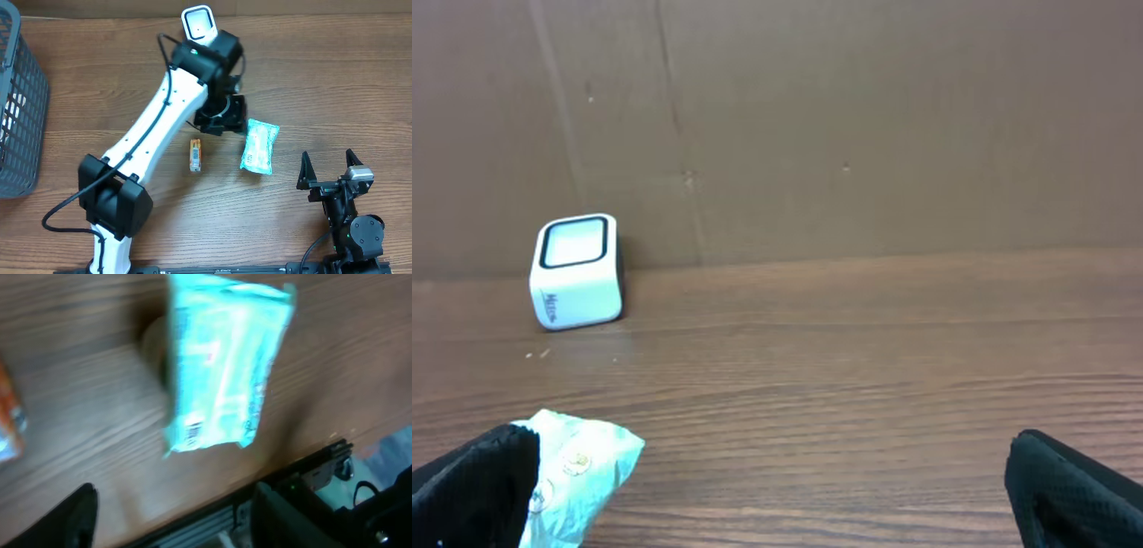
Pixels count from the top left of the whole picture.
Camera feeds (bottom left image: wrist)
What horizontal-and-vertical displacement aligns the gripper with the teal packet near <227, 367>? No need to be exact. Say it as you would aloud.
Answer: four centimetres right; three centimetres up
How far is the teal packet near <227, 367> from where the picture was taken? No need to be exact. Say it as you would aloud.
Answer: sixteen centimetres
